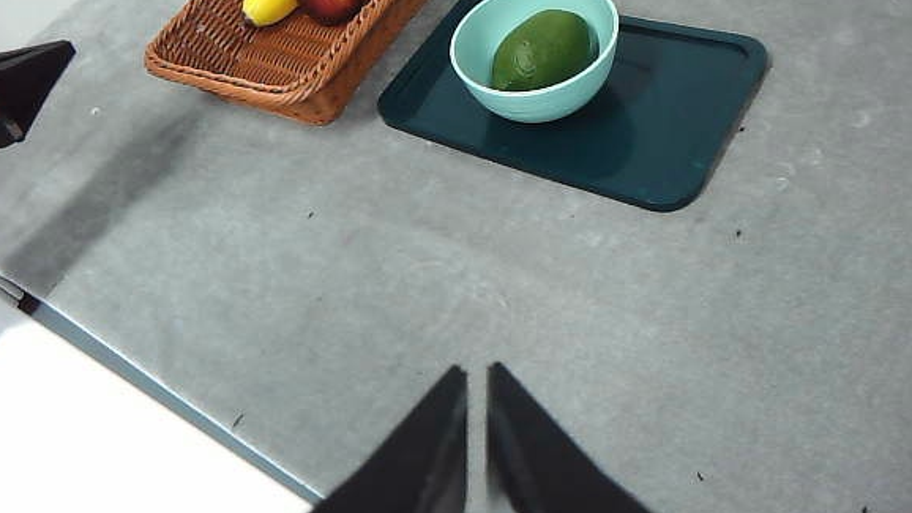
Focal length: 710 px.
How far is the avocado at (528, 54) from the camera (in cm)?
48.7
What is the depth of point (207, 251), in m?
0.531
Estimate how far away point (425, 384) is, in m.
0.424
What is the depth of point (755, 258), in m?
0.422
